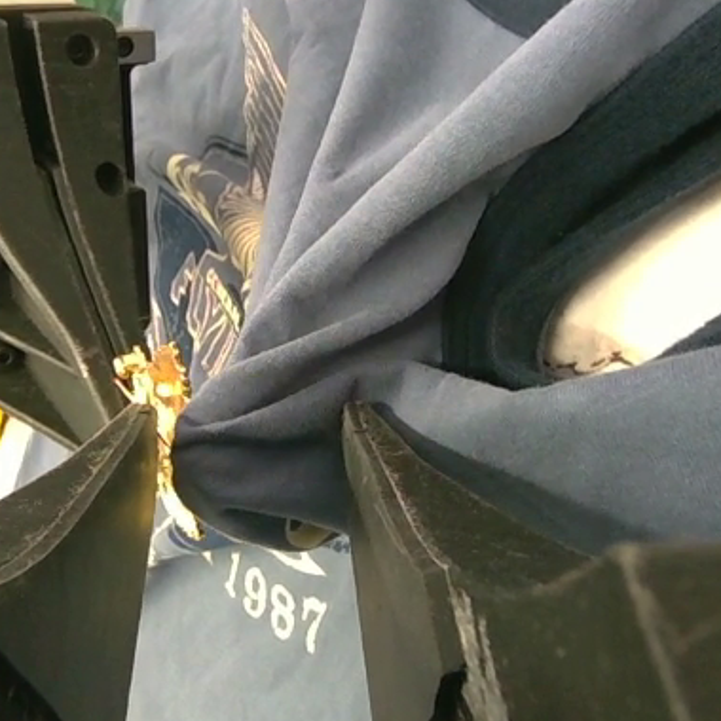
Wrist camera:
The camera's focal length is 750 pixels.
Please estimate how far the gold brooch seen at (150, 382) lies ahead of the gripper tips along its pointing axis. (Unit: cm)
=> Only counting the approach direction, the gold brooch seen at (150, 382) is forward of the fingertip plane by 1.7 cm.
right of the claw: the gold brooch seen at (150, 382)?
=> No.
